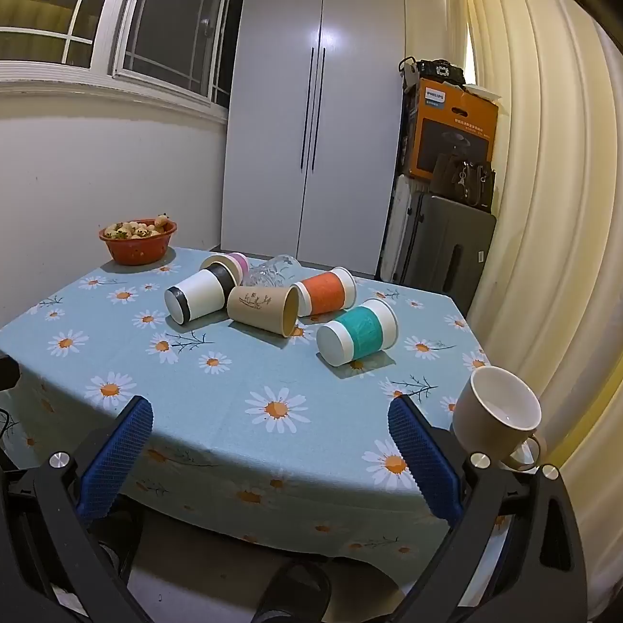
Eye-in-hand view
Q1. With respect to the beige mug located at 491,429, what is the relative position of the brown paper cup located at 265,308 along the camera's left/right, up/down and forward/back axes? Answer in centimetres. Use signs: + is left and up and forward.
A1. 21.3, 11.7, 18.3

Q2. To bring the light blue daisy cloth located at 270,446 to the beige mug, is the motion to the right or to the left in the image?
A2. right

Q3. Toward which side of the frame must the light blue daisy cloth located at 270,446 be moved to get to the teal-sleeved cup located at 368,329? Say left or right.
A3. right

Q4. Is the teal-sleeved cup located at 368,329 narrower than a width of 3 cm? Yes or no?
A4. no

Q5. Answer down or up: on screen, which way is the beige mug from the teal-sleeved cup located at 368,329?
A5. down

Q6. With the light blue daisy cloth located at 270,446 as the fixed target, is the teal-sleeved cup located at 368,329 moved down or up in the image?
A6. down

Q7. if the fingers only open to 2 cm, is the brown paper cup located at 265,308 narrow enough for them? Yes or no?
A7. no

